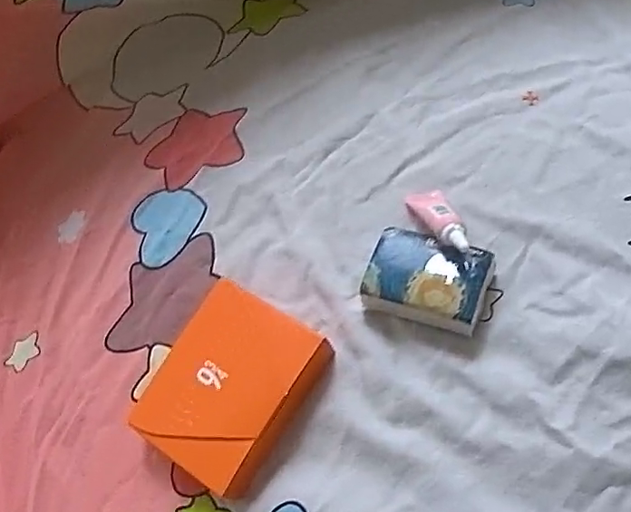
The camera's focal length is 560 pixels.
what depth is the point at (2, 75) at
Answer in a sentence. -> Its depth is about 423 millimeters.
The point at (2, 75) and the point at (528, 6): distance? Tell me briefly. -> Approximately 444 millimeters.
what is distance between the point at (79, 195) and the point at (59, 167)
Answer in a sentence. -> My estimate is 49 millimeters.
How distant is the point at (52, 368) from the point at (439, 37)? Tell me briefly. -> Straight line: 372 millimeters.
